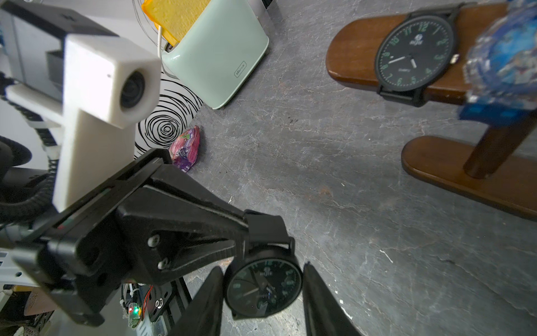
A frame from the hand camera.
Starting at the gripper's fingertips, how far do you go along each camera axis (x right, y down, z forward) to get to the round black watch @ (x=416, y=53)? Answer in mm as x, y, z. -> 93, -115, 18
